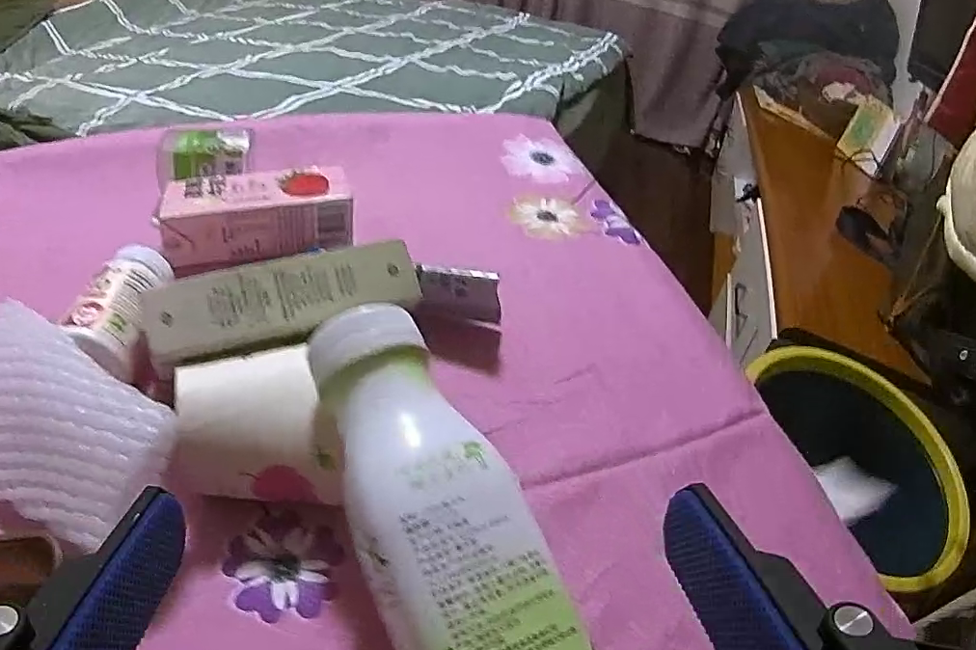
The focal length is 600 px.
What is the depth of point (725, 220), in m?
1.628
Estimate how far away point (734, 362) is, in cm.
33.2
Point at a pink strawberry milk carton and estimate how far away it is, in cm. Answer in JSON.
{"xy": [216, 221], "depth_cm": 34.4}
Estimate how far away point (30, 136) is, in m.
1.088
